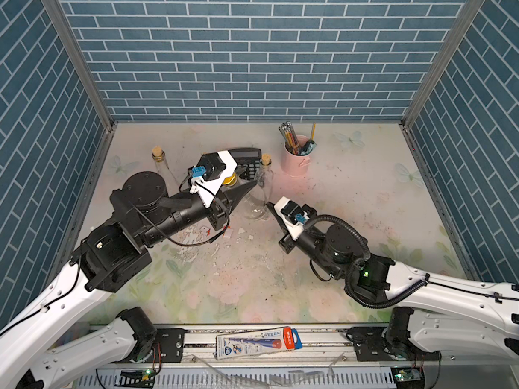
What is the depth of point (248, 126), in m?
1.278
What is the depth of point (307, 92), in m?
1.160
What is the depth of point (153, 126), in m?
1.229
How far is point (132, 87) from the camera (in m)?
1.139
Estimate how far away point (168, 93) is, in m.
1.171
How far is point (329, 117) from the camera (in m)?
1.274
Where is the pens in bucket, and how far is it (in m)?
(286, 129), 0.970 m
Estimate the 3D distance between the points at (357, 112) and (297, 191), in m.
0.446
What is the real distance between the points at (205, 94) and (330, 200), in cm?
58.4
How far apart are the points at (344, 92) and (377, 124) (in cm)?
20.7
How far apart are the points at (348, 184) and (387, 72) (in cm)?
41.5
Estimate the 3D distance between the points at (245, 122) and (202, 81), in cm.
25.1
